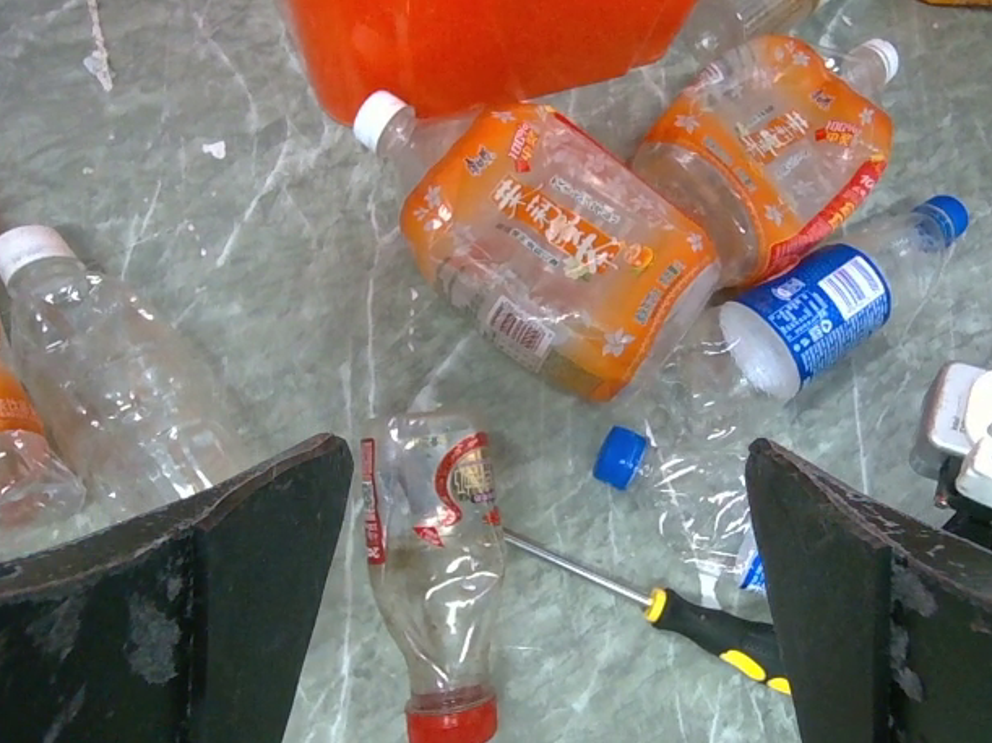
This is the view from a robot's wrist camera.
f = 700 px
Question: how far is the orange bin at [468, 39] in front of gripper along the direction its pointing
Use centimetres.
Answer: ~27.7cm

Question: For this image, determine the depth of the blue-labelled bottle. Use centimetres.
Answer: ~37.7cm

Question: How should I move, left or right, to get my gripper in line with the orange bin?
Answer: Left

Question: How far left or right should I steer the arm to line up with the blue-labelled bottle? Use centimetres.
Answer: Right: 10.5cm

